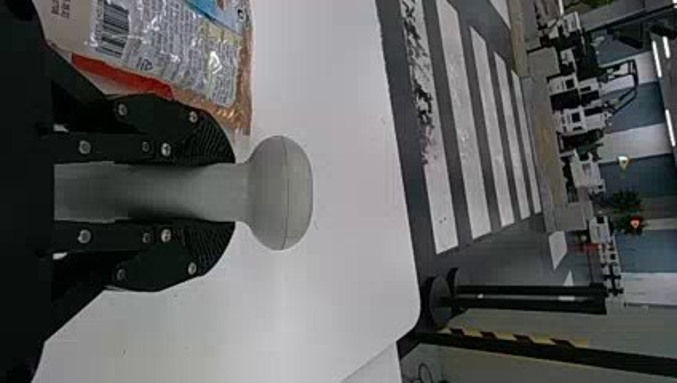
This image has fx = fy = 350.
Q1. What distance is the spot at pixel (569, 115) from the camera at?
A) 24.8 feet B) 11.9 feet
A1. A)

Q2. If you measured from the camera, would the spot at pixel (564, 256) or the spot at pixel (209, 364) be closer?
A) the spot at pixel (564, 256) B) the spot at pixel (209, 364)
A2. B)

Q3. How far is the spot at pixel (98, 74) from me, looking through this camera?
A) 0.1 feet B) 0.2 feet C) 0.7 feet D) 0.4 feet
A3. C)

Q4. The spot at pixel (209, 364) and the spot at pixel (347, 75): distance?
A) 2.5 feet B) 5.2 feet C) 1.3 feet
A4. C)

